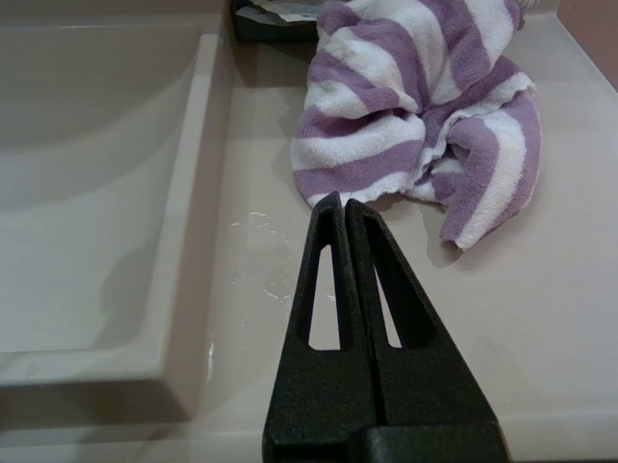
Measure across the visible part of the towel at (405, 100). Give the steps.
True size ≈ 16.6 cm
Edges: (308, 79), (539, 130)
Size in the image = √((539 − 308)² + (130 − 79)²) = 237 px
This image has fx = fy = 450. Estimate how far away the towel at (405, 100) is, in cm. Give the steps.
Distance from the camera = focal length × true size / size in the image = 450 × 16.6 / 237 = 31.5 cm
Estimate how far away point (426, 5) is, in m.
0.298
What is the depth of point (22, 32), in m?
0.380
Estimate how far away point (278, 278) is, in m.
0.284
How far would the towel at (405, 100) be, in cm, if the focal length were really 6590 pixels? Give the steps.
Distance from the camera = focal length × true size / size in the image = 6590 × 16.6 / 237 = 461.6 cm
